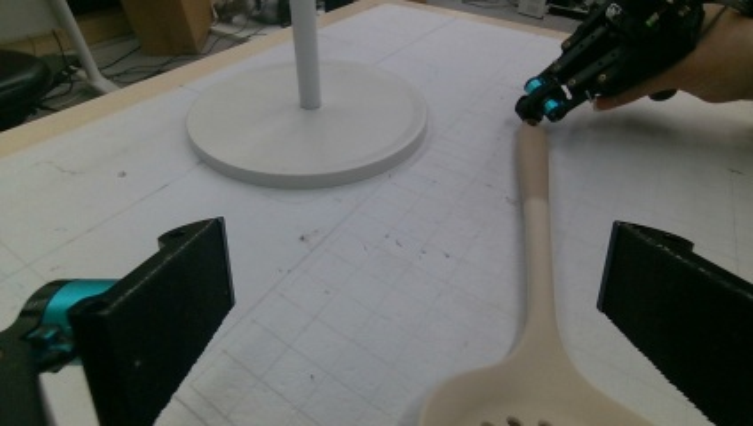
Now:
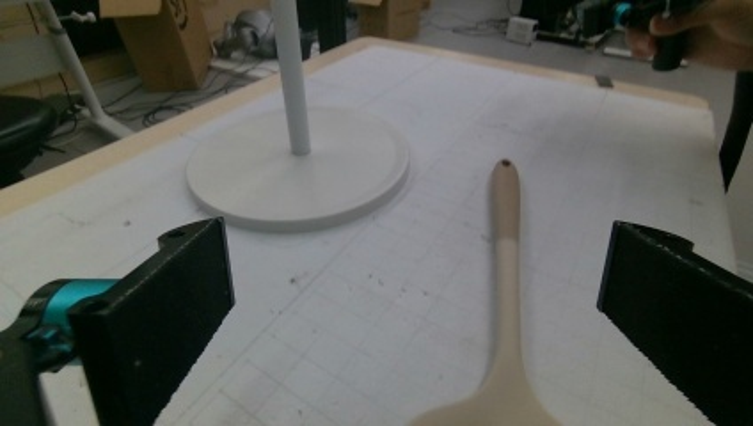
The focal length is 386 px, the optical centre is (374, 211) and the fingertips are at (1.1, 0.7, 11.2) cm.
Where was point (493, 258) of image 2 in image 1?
[520, 221]
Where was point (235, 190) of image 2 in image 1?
[239, 144]
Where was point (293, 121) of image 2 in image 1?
[303, 74]
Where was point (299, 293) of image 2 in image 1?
[309, 252]
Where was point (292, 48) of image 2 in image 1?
out of view
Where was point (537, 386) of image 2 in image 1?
[572, 356]
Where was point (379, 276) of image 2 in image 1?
[396, 236]
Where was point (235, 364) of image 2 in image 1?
[240, 324]
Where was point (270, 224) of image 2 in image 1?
[277, 178]
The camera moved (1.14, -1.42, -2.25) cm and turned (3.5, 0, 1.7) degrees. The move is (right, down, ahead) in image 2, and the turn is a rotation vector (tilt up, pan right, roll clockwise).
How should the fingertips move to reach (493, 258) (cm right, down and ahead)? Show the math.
Same point in image 1: (520, 221)
Lens distortion: small
Corrected for the turn = (520, 221) rotated by (-3.5, 0, -1.7) degrees = (521, 240)
Parallax in x = 521 - 493 = 28 px
Pixels from centre = 521 - 374 = 147 px
Depth = (focal length * move right - pixels from centre * move ahead) / parallax = (386 * 1.14 - 147 * (-2.25)) / 28 = (440.04 - (-330.75)) / 28 = 770.79 / 28 = 27.5 cm
Right of the camera = (x - centre x) * depth / focal length = (493 - 374) * 27.5 / 386 = 8.5 cm
Down from the camera = (y - centre y) * depth / focal length = (258 - 211) * 27.5 / 386 = 3.3 cm
Offset = (right, down, depth) - fingertips = (8.5, 3.3, 27.5) - (1.1, 0.7, 11.2) = (7.4, 2.6, 16.3) cm
Would closing now pinch that exact spot? no
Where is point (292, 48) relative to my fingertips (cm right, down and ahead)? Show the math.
Same point in image 1: out of view, so can't triangulate
Depth: about 30.8 cm
Right of the camera = (x - centre x) * depth / focal length = (292 - 374) * 30.8 / 386 = -6.5 cm
Down from the camera = (y - centre y) * depth / focal length = (48 - 211) * 30.8 / 386 = -13.0 cm
Offset = (right, down, depth) - fingertips = (-6.5, -13.0, 30.8) - (1.1, 0.7, 11.2) = (-7.6, -13.7, 19.6) cm
Would closing now pinch that exact spot? no
